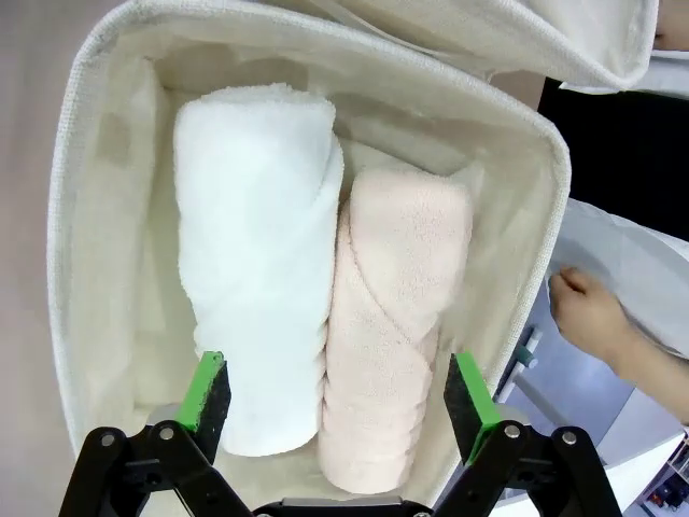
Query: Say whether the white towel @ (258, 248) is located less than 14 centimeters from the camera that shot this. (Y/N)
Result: N
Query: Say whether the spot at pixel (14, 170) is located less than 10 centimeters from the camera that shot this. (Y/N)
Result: N
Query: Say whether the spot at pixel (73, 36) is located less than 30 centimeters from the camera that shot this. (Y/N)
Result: Y
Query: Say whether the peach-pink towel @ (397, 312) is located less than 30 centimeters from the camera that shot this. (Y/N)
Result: Y
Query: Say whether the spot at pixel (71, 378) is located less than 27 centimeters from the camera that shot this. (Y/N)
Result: Y
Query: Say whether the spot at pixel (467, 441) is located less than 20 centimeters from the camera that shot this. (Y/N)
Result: Y
